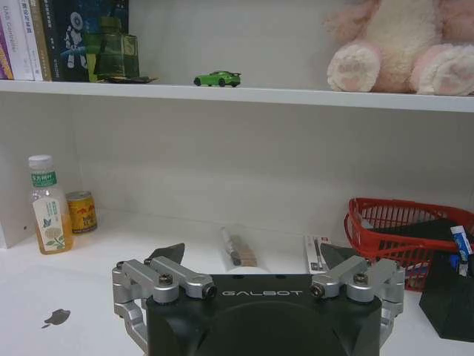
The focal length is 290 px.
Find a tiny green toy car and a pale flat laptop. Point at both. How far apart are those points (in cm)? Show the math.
Tiny green toy car: pixel (217, 78), depth ≈ 46.5 cm
Pale flat laptop: pixel (71, 325), depth ≈ 42.2 cm
Gap across the image ≈ 43.0 cm
Depth gap = 46.5 − 42.2 = 4.3 cm
Total distance = √(gap across the image² + depth gap²) = √(43.0² + 4.3²) = 43.2 cm
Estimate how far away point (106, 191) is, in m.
0.812
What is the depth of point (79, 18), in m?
0.541
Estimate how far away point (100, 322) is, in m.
0.429
